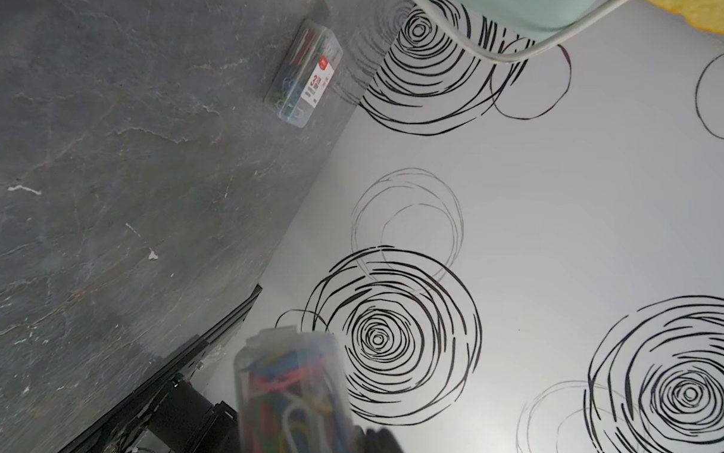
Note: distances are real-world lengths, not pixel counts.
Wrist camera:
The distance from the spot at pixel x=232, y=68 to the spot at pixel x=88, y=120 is 0.102 m.
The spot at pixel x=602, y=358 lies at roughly 0.723 m from the camera.
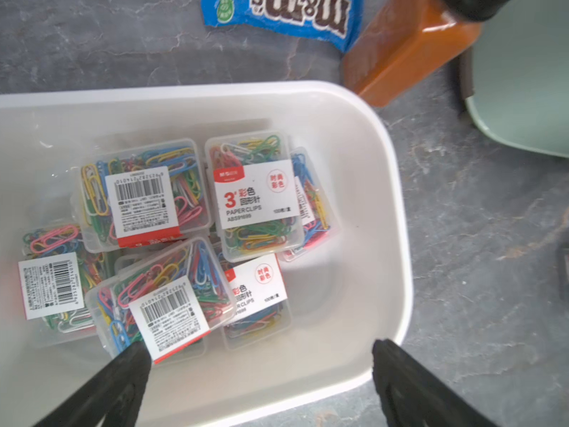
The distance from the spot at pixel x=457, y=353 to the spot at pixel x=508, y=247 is 0.111 m.
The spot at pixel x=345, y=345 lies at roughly 0.158 m from the camera.
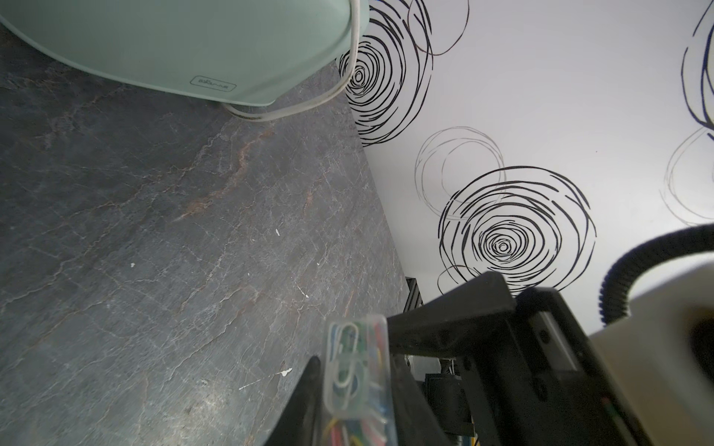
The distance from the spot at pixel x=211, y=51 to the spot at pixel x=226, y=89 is 0.052 m.
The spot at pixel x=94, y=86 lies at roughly 0.182 m from the camera.
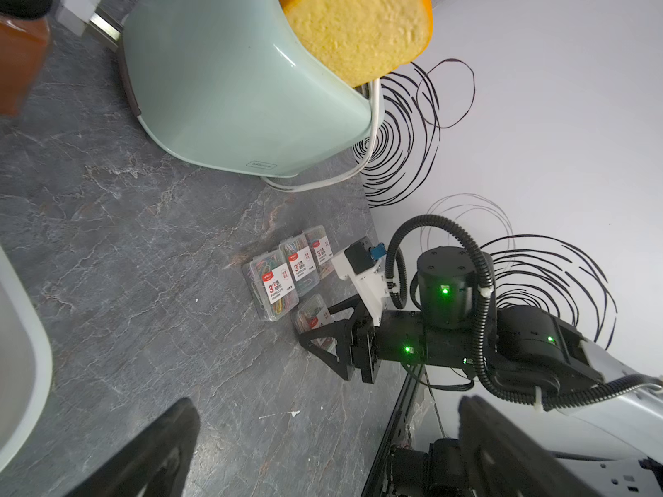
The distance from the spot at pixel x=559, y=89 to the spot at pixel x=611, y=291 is 0.371 m.
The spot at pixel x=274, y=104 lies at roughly 0.222 m from the camera.
